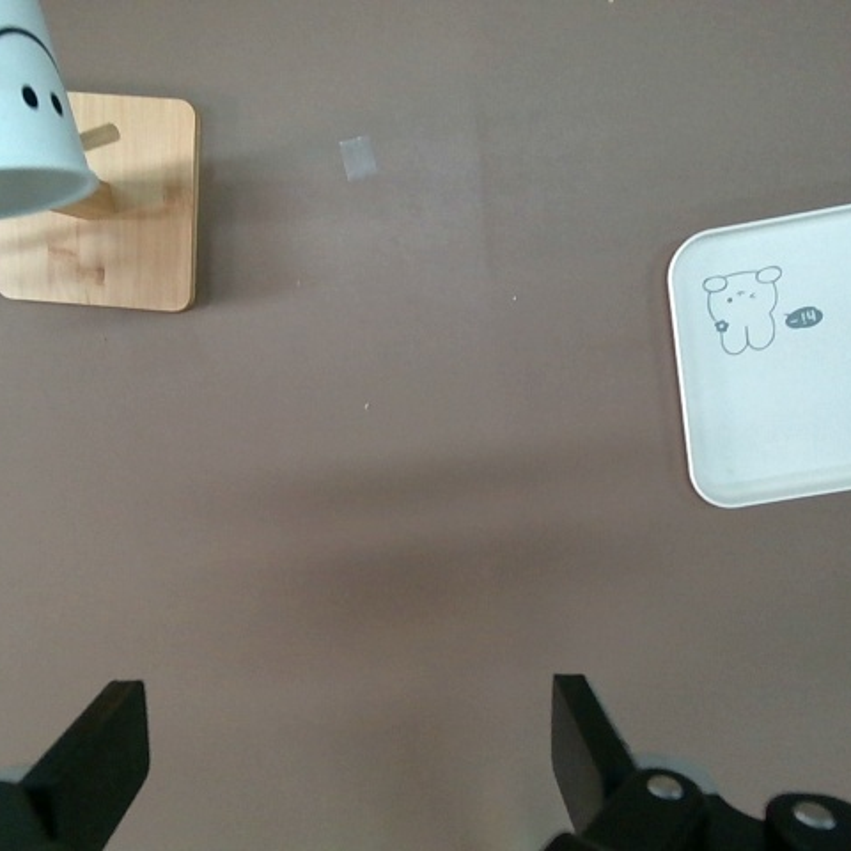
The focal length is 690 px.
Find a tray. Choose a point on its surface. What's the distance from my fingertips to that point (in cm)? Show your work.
Where the fingertips would meet: pixel (354, 693), depth ≈ 16.4 cm
Tray: pixel (814, 320), depth ≈ 52.6 cm
Forward = object depth − fingertip depth = 52.6 − 16.4 = 36.2 cm
Right of the fingertips ≈ 33.2 cm
Down from the fingertips ≈ -15.0 cm
Distance = √(forward² + right² + down²) = √(36.2² + 33.2² + (-15.0)²) = 51.4 cm
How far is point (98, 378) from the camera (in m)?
0.57
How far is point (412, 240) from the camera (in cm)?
53.6
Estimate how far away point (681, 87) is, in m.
0.51
